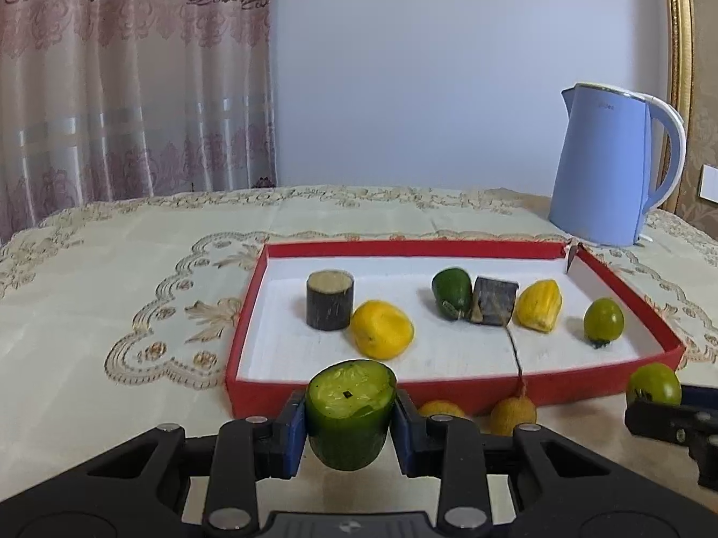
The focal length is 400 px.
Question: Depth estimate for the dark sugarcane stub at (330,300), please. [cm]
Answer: 28.2 centimetres

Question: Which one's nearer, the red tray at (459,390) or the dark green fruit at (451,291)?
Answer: the red tray

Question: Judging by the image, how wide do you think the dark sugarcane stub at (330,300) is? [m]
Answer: 0.034 metres

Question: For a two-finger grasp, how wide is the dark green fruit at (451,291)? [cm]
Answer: 3.1 centimetres

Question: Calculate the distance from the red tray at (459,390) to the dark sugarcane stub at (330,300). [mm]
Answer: 116 millimetres

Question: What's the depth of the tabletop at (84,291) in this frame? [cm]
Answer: 35.3 centimetres

